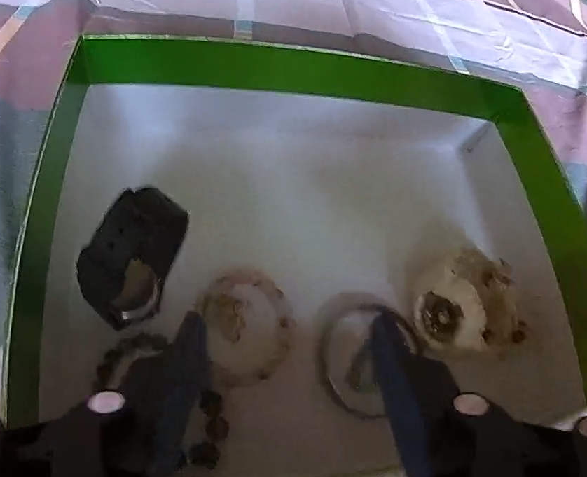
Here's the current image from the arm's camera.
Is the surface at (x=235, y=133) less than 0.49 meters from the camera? Yes.
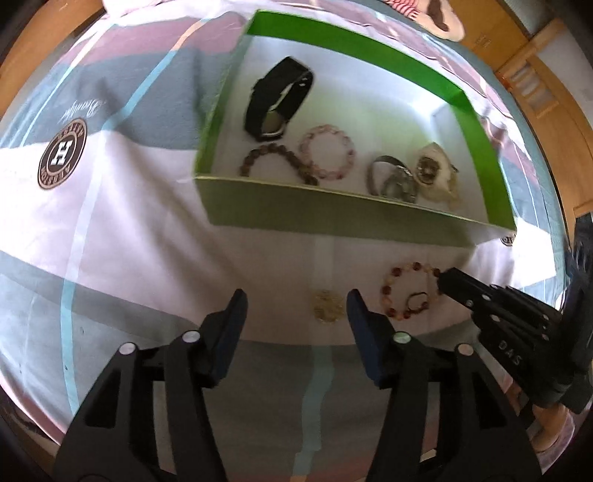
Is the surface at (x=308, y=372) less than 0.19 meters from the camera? Yes.
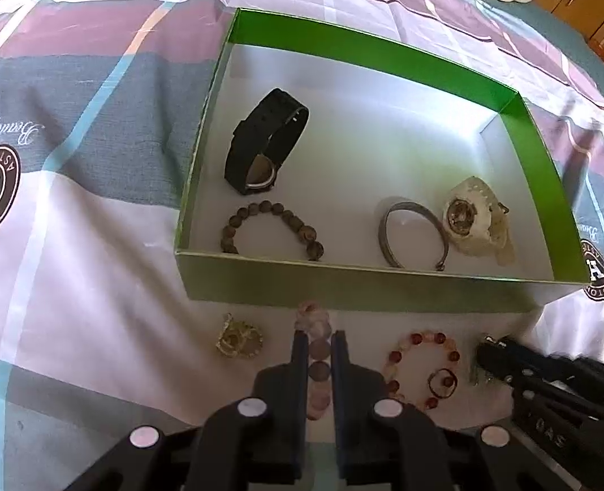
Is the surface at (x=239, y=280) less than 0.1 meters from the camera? No.
